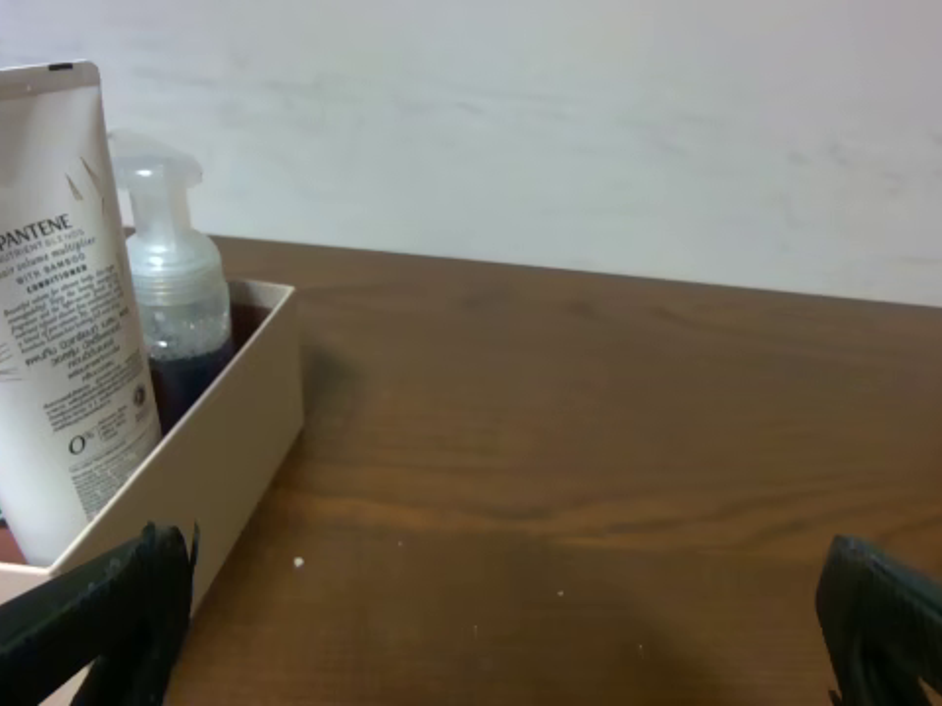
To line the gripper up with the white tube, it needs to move 0.136 m to the left.
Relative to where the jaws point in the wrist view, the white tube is 0.021 m up.
